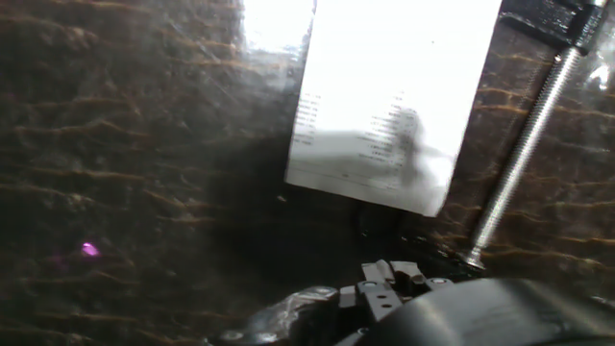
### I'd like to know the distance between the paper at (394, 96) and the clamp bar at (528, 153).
roughly 13.7 cm

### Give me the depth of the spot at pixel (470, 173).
42.7 cm, roughly.

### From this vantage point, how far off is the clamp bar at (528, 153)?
About 40.8 cm.

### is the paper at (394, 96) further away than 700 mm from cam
no

